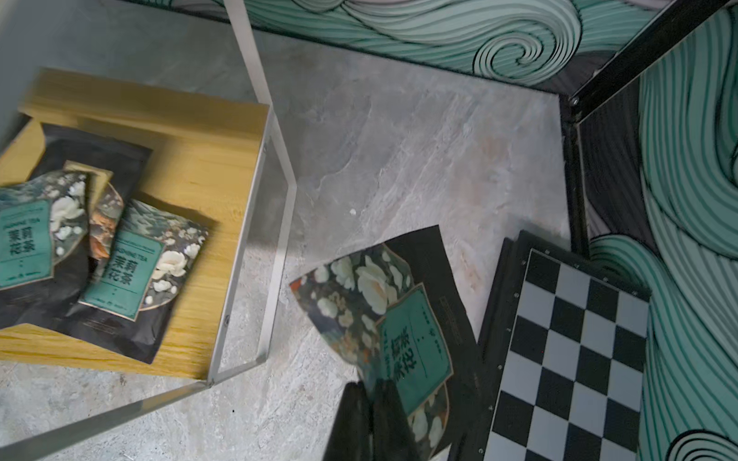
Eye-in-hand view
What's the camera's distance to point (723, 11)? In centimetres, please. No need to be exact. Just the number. 35
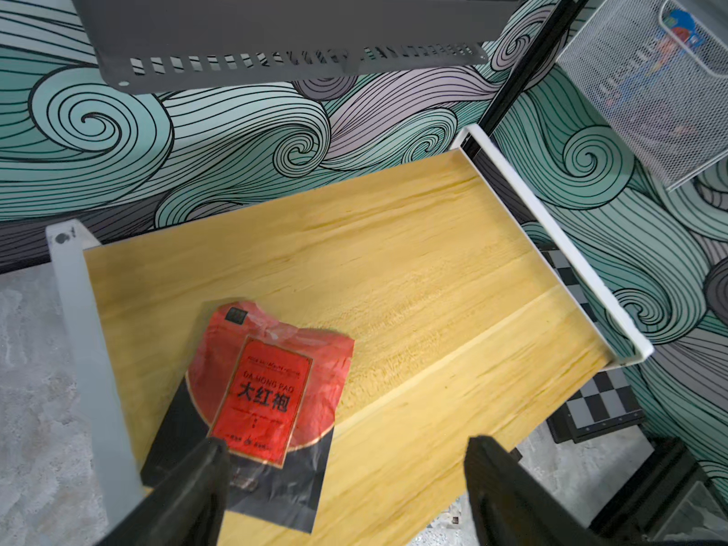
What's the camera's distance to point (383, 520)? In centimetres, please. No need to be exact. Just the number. 15
